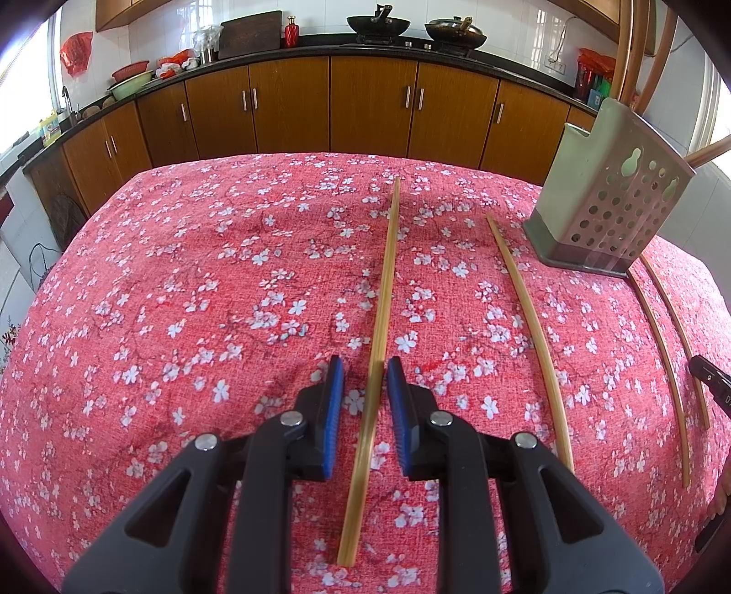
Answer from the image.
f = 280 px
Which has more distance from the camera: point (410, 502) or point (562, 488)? point (410, 502)
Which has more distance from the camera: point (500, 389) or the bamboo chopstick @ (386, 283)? the bamboo chopstick @ (386, 283)
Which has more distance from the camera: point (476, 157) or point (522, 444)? point (476, 157)
